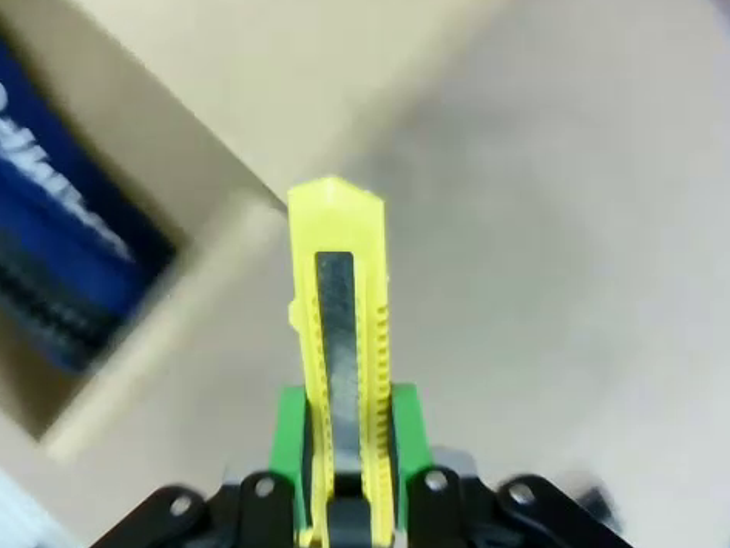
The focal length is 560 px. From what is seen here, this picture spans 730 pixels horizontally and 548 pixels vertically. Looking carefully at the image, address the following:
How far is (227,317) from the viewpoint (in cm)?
31.8

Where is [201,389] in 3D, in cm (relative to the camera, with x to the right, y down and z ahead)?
(-10.0, 7.2, 33.0)

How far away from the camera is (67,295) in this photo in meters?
0.22

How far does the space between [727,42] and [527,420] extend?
28.2cm

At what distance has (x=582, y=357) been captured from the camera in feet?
1.11

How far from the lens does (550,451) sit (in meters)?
0.36

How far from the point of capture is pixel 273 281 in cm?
31.4

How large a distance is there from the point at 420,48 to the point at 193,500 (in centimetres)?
18.1

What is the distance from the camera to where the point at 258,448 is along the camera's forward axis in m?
0.34

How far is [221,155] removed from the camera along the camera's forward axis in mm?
291

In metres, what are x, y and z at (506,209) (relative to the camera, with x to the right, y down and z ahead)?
(0.080, -0.036, 0.309)

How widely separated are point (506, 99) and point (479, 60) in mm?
26

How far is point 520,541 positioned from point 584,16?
28.4cm

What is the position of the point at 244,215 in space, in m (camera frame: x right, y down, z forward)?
(-0.047, -0.023, 0.214)

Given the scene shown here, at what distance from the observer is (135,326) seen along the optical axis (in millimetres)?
229

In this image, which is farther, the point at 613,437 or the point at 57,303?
the point at 613,437

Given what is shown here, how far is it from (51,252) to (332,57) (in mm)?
143

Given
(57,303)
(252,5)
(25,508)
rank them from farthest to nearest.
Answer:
1. (25,508)
2. (57,303)
3. (252,5)

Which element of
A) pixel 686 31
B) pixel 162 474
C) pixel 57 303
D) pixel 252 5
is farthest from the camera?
pixel 162 474

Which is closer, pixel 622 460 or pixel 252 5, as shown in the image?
pixel 252 5

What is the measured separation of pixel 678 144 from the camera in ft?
0.99

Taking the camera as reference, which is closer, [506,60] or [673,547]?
[506,60]

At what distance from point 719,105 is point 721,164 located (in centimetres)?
3.8
